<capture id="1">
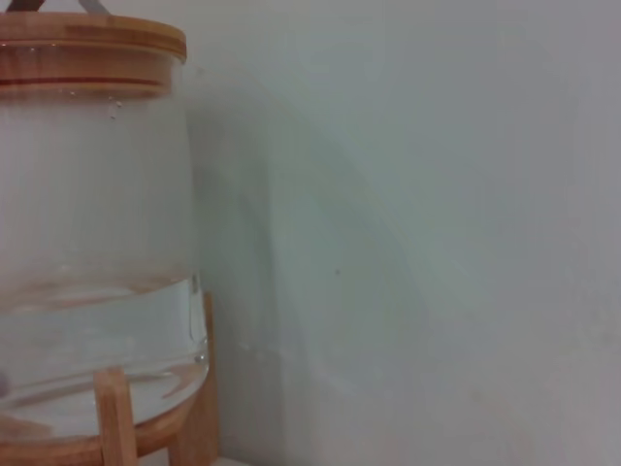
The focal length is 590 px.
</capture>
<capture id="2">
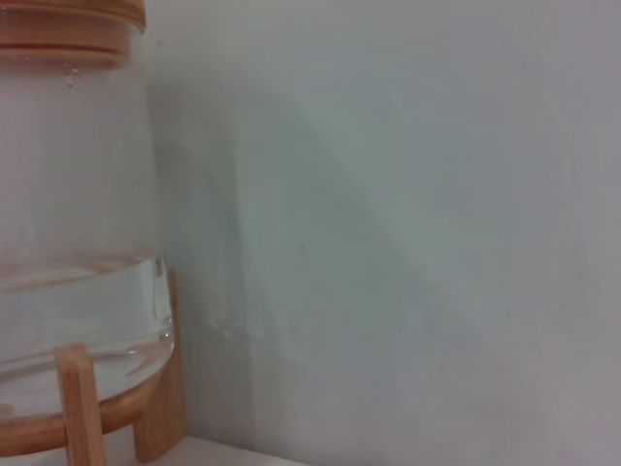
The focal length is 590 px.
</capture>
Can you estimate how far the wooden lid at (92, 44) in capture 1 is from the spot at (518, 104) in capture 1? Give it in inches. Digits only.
9.1

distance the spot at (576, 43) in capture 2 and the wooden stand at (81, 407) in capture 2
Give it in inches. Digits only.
12.4

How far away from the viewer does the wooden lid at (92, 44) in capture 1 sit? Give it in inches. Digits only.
11.4

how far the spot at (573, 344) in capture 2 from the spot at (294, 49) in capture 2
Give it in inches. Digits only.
10.0

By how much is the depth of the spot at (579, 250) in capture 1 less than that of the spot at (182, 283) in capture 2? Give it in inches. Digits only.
5.3

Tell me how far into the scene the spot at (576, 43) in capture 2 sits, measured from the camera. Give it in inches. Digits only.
12.5

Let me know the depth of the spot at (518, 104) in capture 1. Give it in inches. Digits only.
13.4

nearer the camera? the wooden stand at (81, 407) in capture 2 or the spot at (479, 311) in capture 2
wooden stand at (81, 407) in capture 2

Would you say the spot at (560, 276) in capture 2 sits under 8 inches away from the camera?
no

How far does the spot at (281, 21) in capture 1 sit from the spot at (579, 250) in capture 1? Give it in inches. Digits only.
9.5

